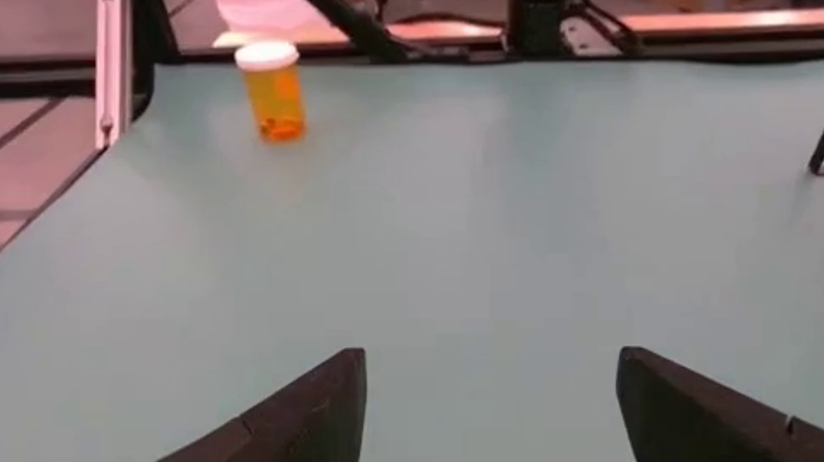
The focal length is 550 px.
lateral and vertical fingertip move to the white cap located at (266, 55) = left 14 centimetres and up 6 centimetres
